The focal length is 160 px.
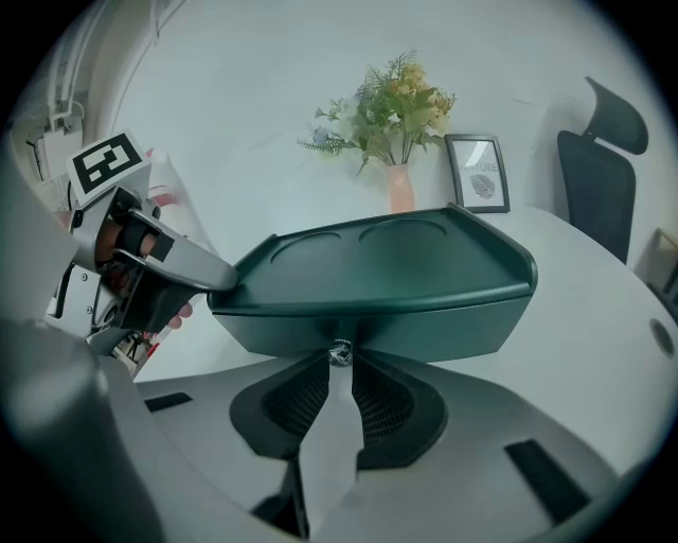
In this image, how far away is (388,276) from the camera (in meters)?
0.102

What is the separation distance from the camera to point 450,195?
358mm

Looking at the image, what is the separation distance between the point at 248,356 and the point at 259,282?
0.095m

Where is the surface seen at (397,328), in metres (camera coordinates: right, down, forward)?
(0.034, 0.034, 0.087)

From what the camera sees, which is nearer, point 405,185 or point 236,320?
point 236,320

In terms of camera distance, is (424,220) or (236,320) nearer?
(236,320)

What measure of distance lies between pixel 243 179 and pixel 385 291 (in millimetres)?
611

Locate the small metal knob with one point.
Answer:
(339, 353)

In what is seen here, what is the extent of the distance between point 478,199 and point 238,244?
0.846 metres

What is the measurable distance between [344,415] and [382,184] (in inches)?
18.41

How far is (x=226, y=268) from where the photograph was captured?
120 millimetres

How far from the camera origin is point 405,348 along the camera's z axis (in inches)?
4.44

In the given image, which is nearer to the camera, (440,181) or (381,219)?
(381,219)

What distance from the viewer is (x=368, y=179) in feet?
1.302

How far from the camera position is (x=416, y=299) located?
3.11 inches

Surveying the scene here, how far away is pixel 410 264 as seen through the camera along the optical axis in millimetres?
101

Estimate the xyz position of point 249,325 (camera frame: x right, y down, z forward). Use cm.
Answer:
(-7.2, 4.4, 11.4)

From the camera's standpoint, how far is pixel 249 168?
1.425 ft
